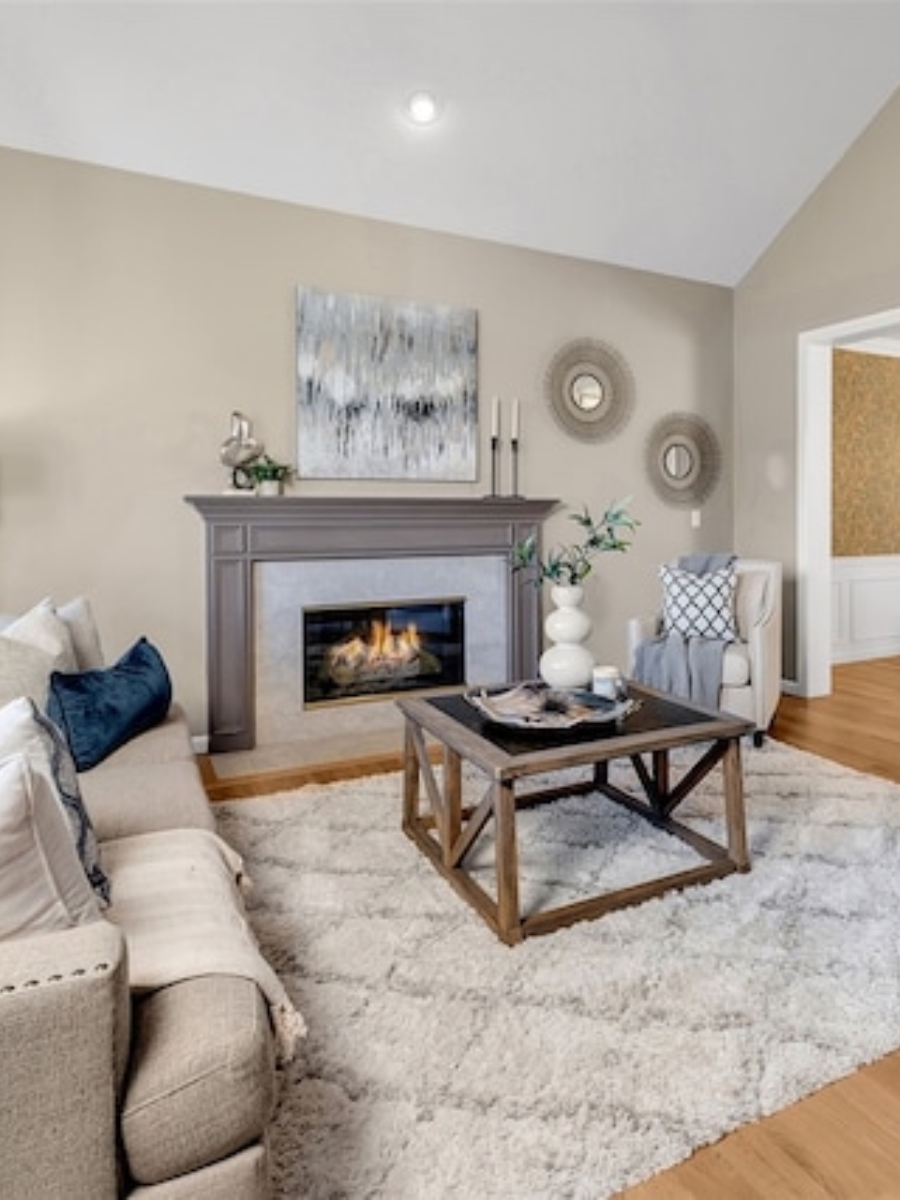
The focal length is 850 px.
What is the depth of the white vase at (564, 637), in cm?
285.4
